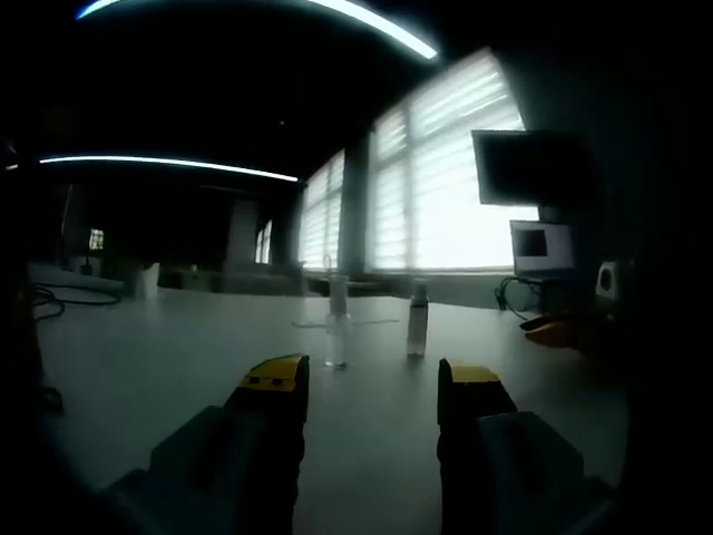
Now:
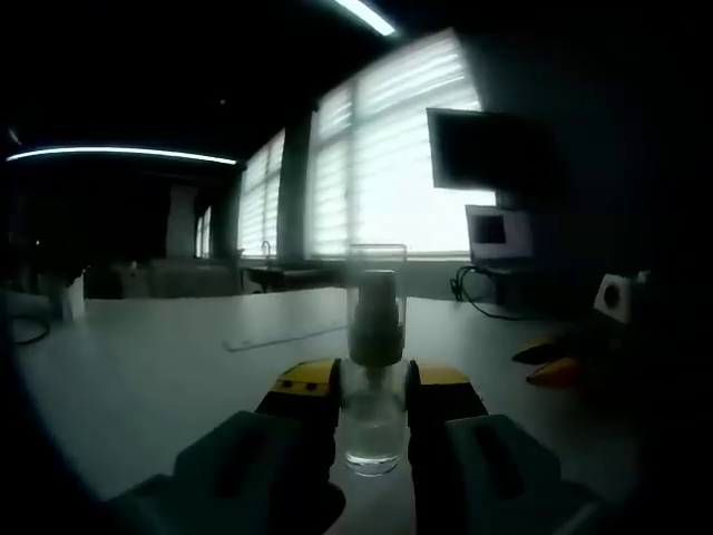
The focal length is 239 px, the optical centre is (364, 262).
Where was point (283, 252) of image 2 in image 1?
[344, 265]
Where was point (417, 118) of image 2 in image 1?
[465, 139]
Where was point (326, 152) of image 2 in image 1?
[385, 172]
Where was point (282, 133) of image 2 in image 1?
[342, 153]
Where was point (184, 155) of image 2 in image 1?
[245, 171]
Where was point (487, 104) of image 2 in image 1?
[528, 122]
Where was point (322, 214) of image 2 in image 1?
[382, 231]
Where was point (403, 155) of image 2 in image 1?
[455, 175]
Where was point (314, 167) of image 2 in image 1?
[374, 186]
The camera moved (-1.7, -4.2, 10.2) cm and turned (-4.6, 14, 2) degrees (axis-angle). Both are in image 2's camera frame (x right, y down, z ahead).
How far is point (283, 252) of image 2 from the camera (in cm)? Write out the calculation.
Match in image 1: (344, 265)
Lens distortion: small
Corrected for the turn = (344, 265) rotated by (4.6, -14, -2) degrees = (282, 247)
Disparity in y = 247 - 252 = -5 px, too small to triangulate
Depth ≈ 209.8 cm
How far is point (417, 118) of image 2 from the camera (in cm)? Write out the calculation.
Match in image 1: (465, 139)
Lens distortion: too large to triangulate
Depth ≈ 122.3 cm
